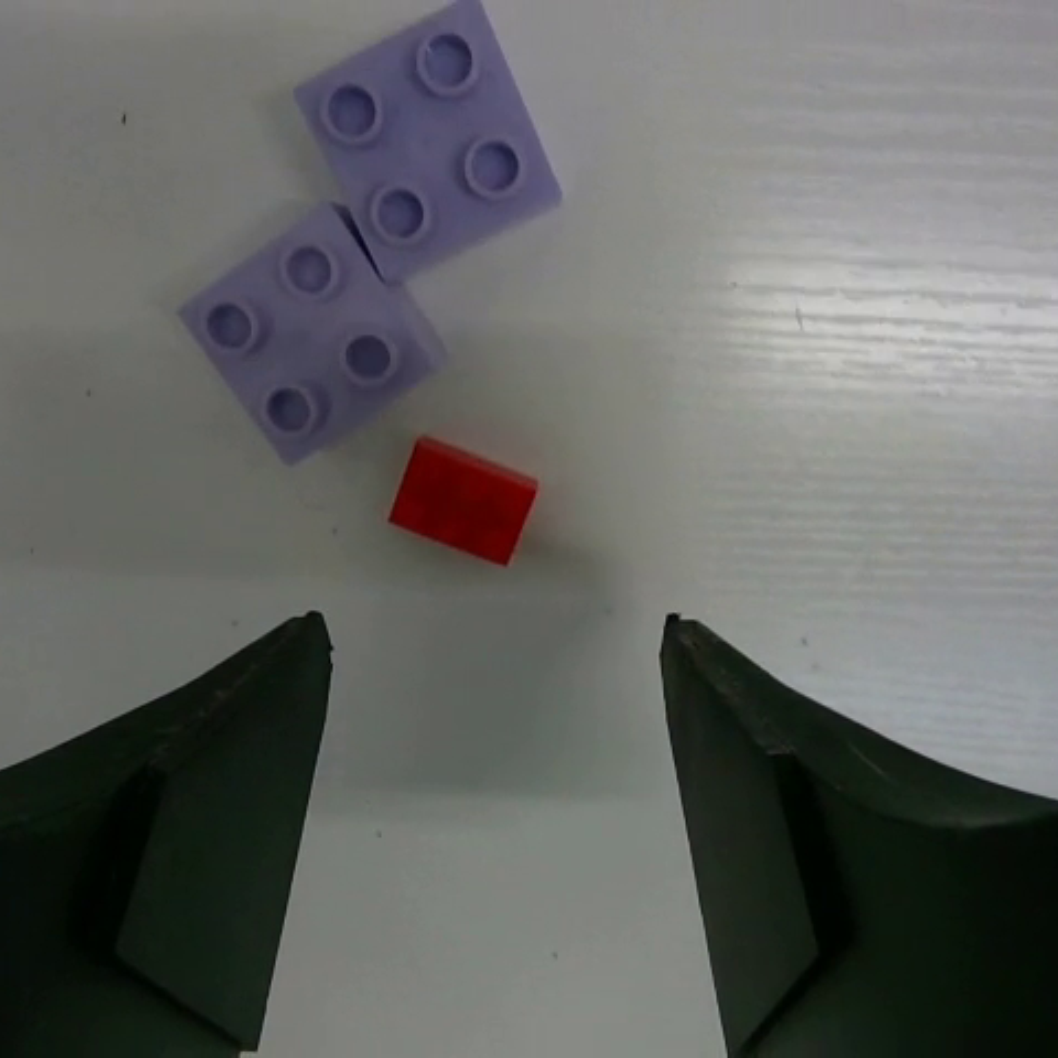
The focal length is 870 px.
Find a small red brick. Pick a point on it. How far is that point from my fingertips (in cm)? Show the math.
Where the fingertips would meet: pixel (491, 637), depth ~ 14.9 cm
Small red brick: pixel (461, 501), depth ~ 15.9 cm
Forward = object depth - fingertip depth = 15.9 - 14.9 = 1.0 cm
Right of the fingertips ~ -0.6 cm
Down from the fingertips ~ -2.4 cm
Straight-line distance = sqrt(forward**2 + right**2 + down**2) = sqrt(1.0**2 + (-0.6)**2 + (-2.4)**2) = 2.7 cm
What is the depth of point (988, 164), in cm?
14.6
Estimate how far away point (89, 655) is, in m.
0.178
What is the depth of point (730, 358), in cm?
15.7
